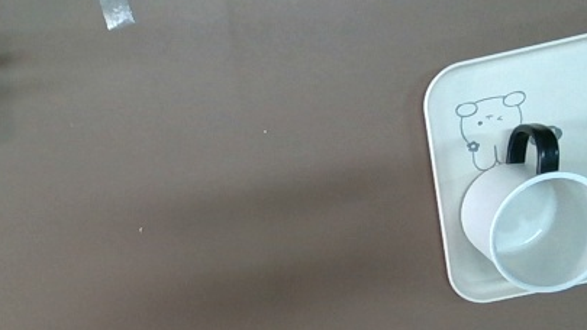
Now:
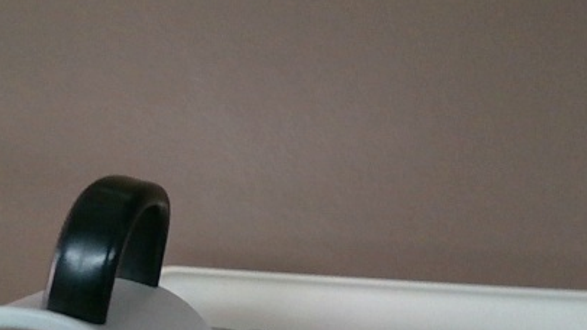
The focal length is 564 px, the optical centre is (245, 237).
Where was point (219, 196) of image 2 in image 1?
[470, 6]
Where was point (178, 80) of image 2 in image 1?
out of view
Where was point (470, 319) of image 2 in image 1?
out of view
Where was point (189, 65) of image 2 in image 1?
out of view
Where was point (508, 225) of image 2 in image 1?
out of view
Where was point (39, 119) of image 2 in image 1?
out of view
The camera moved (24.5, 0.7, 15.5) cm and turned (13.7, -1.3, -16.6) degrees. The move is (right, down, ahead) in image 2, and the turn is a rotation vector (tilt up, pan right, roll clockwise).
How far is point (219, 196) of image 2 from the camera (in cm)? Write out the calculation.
Match in image 1: (470, 6)
Lens distortion: small
With the camera's turn undone = (470, 6) rotated by (-13.7, 1.3, 16.6) degrees = (508, 219)
Parallax in x = 508 − 219 = 289 px
Pixels from centre = 508 − 245 = 263 px
Depth = (focal length × move right − pixels from centre × move ahead) / parallax = (564 × 24.5 − 263 × 15.5) / 289 = (13818 − 4076.5) / 289 = 9741.5 / 289 = 33.7 cm
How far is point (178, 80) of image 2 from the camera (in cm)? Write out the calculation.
Match in image 1: out of view, so can't triangulate
Estimated depth ≈ 33.2 cm
